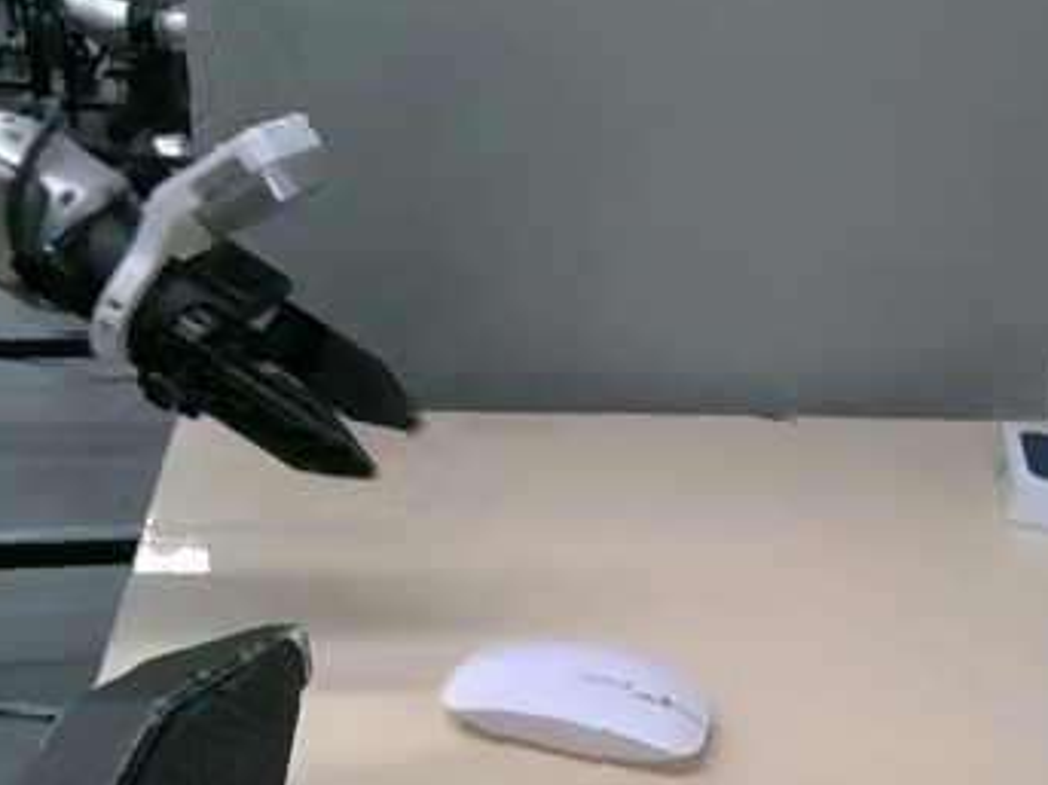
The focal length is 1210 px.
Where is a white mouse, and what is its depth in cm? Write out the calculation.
Pixel: (563, 697)
Endpoints: (453, 674), (711, 726)
Size in pixels = √((711 − 453)² + (726 − 674)²) = 263 px
Real size ≈ 10.5 cm
Depth = focal length × real size / size in pixels = 1210 × 10.5 / 263 = 48.3 cm
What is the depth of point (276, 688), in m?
0.099
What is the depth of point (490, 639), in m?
0.522
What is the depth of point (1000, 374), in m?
0.902
